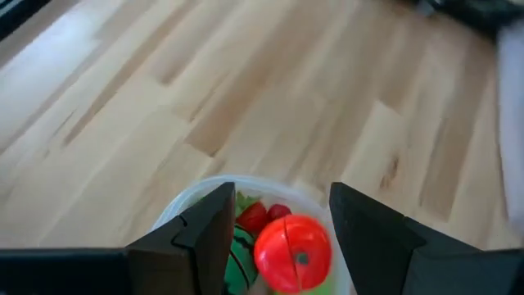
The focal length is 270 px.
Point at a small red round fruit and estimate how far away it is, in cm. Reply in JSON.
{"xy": [291, 245], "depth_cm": 18.7}
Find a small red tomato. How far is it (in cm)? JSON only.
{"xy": [279, 210], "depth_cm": 24.3}
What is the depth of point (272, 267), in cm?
19.1
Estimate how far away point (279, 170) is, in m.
0.293
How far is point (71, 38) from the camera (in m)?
0.307
